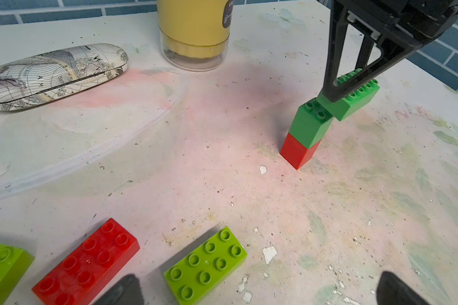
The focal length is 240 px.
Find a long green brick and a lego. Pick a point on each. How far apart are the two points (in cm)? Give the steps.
Long green brick: at (194, 277), depth ~ 19.7 cm
Lego: at (66, 290), depth ~ 17.7 cm
Difference in the image plane ~ 8.8 cm
Depth difference = 19.7 - 17.7 = 2.0 cm
Total distance = sqrt(difference in the image plane**2 + depth difference**2) = sqrt(8.8**2 + 2.0**2) = 9.0 cm
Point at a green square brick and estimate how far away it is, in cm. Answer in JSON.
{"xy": [312, 122], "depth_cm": 26.0}
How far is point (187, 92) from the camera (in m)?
0.358
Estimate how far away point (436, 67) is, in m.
0.651
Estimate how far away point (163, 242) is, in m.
0.226
